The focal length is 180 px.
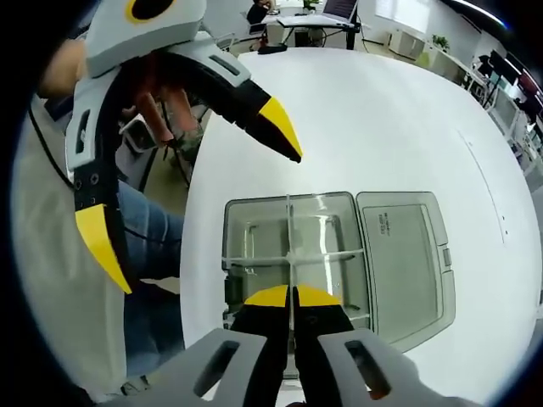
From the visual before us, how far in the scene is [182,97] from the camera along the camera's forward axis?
0.343 feet

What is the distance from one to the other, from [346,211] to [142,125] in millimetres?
932

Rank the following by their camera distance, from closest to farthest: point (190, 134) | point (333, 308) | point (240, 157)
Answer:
point (333, 308) → point (240, 157) → point (190, 134)

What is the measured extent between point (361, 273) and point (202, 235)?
17.7 cm

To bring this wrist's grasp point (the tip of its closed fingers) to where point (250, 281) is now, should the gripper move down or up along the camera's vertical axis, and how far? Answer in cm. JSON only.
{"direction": "down", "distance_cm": 2.4}

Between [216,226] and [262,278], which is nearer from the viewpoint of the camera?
[262,278]

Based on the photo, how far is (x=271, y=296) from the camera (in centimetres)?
9.0

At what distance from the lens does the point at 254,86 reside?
10.0 centimetres

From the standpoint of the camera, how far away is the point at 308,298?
87 mm

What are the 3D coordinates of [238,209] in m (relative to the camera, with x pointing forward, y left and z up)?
(0.163, 0.043, -0.004)

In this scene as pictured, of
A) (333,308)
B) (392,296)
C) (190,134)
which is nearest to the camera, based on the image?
(333,308)

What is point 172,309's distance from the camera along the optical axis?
31.5 cm

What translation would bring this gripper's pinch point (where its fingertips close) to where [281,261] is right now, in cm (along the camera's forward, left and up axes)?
(5.0, 1.5, -0.2)

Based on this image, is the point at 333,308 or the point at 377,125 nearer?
the point at 333,308

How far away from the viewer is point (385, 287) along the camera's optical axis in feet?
0.48

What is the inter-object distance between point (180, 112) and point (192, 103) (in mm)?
812

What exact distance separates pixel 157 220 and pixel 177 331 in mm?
267

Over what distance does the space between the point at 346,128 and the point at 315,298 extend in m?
0.25

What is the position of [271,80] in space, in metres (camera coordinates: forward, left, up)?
(0.333, 0.032, 0.283)

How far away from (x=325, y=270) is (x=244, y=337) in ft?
0.44

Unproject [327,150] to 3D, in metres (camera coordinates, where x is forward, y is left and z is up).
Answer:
(0.235, -0.058, 0.076)

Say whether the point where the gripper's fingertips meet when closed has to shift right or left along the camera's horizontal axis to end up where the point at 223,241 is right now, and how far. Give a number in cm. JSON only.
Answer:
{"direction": "left", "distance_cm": 6.3}

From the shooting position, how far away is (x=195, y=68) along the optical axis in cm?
8.1

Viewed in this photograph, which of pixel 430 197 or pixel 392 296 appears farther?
pixel 430 197

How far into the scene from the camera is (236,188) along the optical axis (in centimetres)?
21.9

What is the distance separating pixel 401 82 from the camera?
0.34 meters

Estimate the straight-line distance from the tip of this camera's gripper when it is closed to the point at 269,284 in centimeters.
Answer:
5.6
